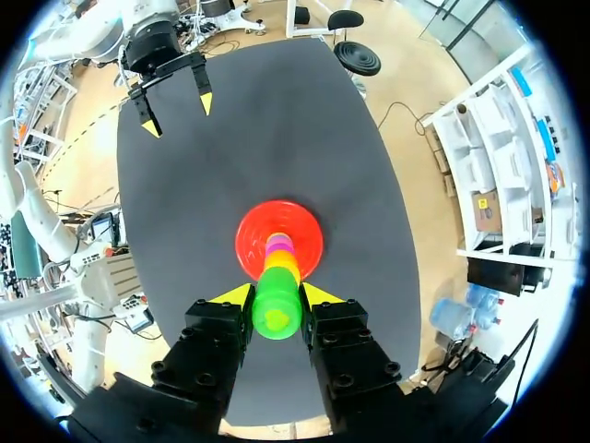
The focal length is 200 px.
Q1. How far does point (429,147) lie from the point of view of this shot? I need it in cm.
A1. approx. 114.3 cm

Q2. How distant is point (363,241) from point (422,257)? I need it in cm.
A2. approx. 114.5 cm

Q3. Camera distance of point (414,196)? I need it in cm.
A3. approx. 113.9 cm

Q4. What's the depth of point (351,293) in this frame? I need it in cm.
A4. approx. 38.2 cm

